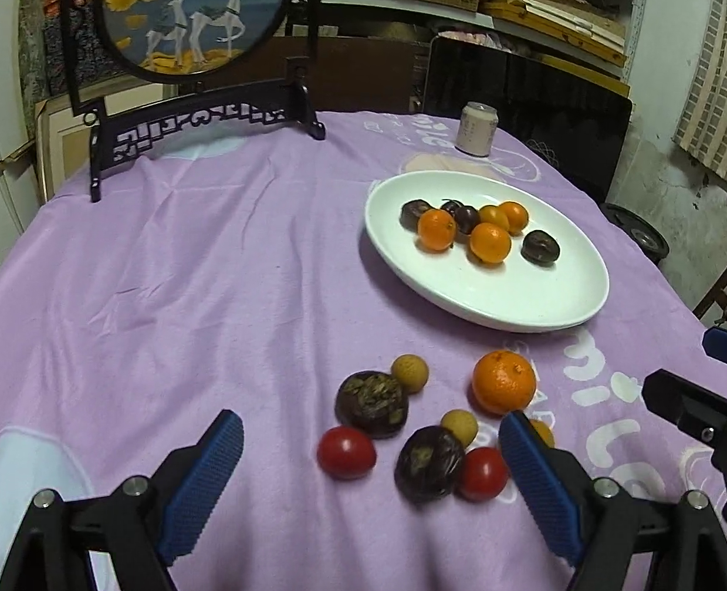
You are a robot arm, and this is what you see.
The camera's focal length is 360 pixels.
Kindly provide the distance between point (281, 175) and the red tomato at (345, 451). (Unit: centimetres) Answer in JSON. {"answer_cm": 36.6}
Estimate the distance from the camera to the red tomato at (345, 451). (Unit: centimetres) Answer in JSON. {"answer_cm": 17.5}
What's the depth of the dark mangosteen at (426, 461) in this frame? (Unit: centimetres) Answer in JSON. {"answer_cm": 17.2}
